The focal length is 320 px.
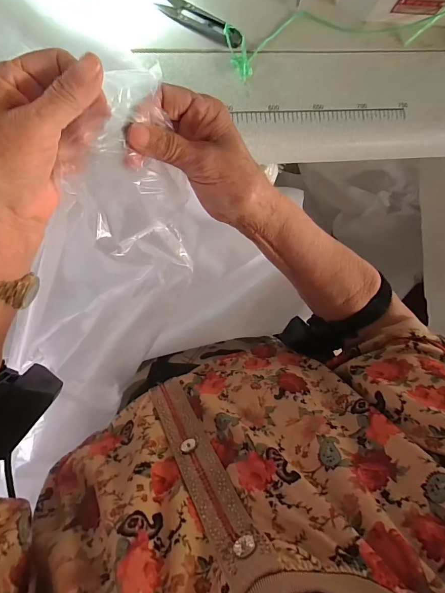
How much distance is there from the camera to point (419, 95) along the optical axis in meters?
0.348

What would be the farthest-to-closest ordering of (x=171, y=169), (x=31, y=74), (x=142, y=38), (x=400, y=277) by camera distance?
(x=400, y=277), (x=142, y=38), (x=171, y=169), (x=31, y=74)

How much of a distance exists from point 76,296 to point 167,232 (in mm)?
137

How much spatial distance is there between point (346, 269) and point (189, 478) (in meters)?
0.217

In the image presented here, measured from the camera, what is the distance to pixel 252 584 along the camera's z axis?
0.164m

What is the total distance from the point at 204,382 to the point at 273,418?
0.079m

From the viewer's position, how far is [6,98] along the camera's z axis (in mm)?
180

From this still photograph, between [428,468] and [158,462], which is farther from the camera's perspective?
[158,462]

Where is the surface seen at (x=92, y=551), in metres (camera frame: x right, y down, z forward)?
(-0.084, 0.164, 0.217)

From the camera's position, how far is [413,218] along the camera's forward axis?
702 millimetres

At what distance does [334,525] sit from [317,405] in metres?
0.092

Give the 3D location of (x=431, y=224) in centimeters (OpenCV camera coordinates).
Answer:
(38.0, -13.3, 58.2)

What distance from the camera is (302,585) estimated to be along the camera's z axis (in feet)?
0.519

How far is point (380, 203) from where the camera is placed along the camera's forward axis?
0.750 m

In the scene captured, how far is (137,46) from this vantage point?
312 millimetres

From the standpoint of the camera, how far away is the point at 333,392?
28.7 cm

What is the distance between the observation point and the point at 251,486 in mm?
224

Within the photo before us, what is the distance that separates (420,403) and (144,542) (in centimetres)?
20.3

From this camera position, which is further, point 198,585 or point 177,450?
point 177,450

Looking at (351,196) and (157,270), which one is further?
(351,196)

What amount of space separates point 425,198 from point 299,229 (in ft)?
1.498

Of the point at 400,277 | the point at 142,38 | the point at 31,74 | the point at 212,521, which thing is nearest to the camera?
the point at 31,74

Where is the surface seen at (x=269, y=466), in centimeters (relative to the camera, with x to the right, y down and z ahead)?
(3.3, 11.7, 23.0)
